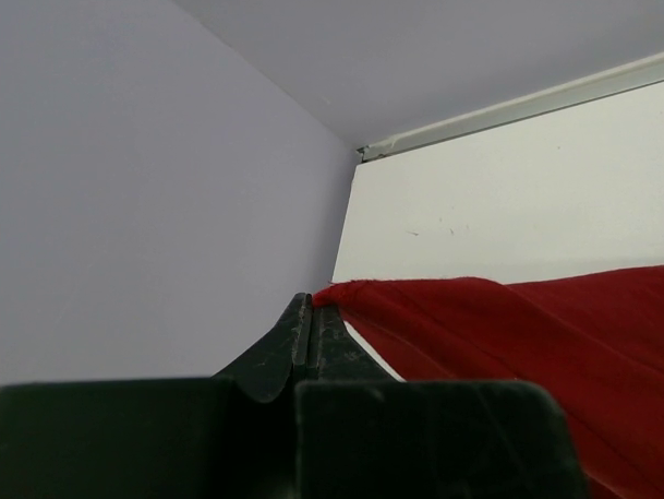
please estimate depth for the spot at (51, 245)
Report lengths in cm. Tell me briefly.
40.2 centimetres or so.
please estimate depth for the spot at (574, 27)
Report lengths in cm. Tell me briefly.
42.7 centimetres or so.
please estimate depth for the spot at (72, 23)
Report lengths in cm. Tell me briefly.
42.8 centimetres or so.
